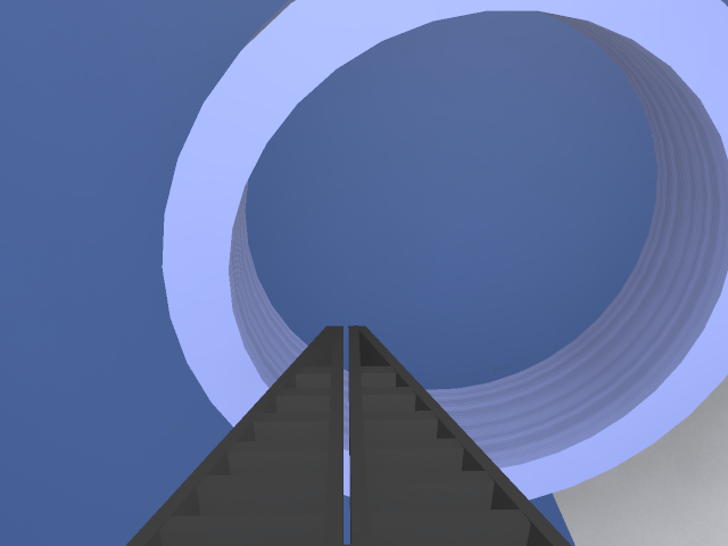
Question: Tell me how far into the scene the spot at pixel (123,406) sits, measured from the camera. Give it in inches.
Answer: 5.1 in from the camera.

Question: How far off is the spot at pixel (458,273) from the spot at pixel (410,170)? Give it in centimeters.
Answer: 2.3 cm or so.

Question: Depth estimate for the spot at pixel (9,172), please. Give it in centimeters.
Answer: It's 10.6 cm away.

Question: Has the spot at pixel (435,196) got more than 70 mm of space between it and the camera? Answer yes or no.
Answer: Yes.

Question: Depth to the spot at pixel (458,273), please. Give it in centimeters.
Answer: Estimated at 12.0 cm.

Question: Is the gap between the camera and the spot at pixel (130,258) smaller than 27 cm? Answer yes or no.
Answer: Yes.

